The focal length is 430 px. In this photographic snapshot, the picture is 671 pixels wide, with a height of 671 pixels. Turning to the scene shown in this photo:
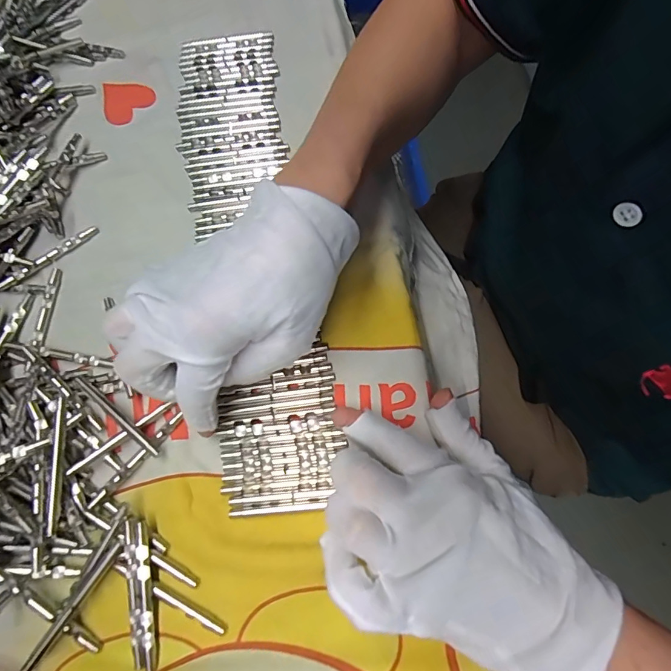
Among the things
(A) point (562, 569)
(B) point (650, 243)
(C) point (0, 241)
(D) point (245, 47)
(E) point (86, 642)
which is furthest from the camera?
(D) point (245, 47)

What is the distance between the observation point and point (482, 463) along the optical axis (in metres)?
0.215

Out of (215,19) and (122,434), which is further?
(215,19)

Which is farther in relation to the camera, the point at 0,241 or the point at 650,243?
the point at 0,241

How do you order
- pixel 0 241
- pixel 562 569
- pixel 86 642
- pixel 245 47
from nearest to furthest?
pixel 562 569
pixel 86 642
pixel 0 241
pixel 245 47

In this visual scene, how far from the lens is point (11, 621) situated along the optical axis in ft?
0.715

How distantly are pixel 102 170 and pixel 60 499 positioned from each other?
8.31 inches

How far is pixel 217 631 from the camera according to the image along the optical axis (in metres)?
0.213

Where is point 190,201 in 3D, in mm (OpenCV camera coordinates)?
(-97, -89, 284)

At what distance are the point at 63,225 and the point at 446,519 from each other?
0.948 ft

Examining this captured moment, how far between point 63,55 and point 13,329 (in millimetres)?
213

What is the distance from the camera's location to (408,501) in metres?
0.182

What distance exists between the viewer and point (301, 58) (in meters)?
0.311

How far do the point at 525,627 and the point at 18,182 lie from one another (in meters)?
0.370

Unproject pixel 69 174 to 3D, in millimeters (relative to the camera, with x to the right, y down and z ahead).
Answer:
(-183, -111, 291)

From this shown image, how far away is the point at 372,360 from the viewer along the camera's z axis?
0.820 feet

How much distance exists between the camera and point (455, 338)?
0.346m

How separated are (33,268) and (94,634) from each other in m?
0.211

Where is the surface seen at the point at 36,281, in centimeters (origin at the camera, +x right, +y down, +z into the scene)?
(-19.1, -3.4, 27.1)

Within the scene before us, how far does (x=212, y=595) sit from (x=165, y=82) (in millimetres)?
336

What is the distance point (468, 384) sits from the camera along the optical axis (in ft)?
1.152

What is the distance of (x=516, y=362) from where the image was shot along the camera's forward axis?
1.205 feet

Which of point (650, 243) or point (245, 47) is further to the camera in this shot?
point (245, 47)
